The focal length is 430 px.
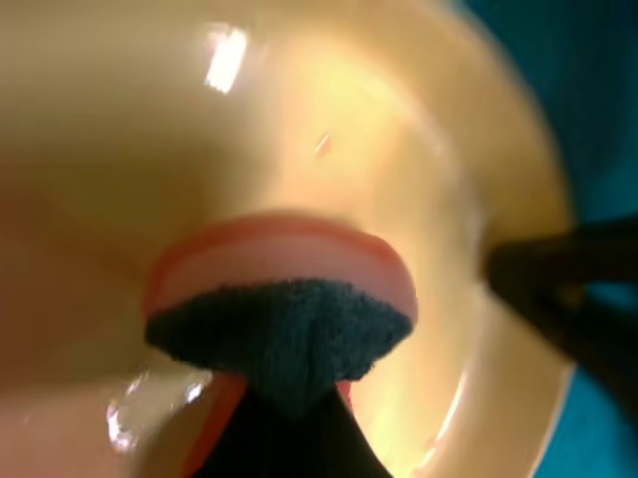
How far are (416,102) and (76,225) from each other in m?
0.08

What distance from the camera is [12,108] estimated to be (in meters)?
0.08

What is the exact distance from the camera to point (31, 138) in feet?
0.26

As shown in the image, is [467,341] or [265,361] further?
[467,341]

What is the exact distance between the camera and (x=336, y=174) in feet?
0.34

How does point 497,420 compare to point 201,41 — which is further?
point 497,420

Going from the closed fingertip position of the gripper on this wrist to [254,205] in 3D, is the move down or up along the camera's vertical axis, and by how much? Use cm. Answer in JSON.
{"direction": "up", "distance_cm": 4.2}

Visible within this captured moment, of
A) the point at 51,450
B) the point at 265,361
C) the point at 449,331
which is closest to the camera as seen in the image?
the point at 265,361

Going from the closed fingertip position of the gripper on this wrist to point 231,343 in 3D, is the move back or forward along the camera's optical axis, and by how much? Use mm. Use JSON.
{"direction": "back", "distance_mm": 22}

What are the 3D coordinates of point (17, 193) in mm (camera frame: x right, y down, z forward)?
(-60, -9, 82)

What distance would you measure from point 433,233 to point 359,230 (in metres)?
0.02

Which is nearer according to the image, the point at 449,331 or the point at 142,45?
the point at 142,45

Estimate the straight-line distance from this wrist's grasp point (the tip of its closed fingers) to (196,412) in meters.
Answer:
0.03

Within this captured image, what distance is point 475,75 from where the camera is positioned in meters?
0.11

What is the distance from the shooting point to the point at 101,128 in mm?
84

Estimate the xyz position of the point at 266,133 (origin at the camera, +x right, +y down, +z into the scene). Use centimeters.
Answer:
(-1.2, -2.3, 9.5)

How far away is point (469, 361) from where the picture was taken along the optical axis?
0.428ft

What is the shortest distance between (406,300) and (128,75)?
0.08 metres

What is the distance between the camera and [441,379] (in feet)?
0.42

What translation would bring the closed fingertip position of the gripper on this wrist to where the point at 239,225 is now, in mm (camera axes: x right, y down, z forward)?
(-11, -37, 2)

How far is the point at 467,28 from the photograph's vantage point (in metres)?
0.10

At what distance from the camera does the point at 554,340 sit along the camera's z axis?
111 millimetres

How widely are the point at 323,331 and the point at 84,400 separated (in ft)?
0.22

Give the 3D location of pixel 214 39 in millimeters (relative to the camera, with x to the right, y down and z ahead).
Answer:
(-21, -41, 87)

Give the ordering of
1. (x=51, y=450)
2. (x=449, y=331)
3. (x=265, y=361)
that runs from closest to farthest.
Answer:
1. (x=265, y=361)
2. (x=51, y=450)
3. (x=449, y=331)

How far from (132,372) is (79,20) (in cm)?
7.8

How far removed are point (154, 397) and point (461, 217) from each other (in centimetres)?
9.2
